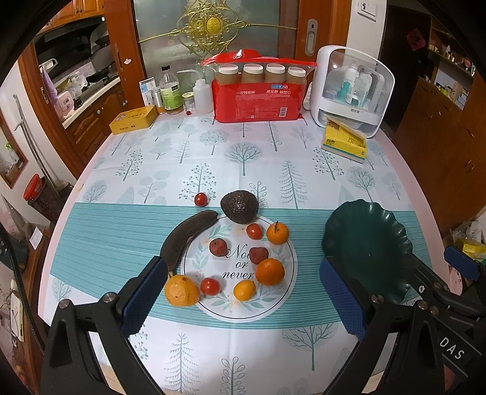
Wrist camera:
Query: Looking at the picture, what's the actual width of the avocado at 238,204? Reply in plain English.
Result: It's about 65 mm across.
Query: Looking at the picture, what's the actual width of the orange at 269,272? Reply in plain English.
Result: It's about 44 mm across.
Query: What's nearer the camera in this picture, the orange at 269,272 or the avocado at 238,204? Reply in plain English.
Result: That would be the orange.
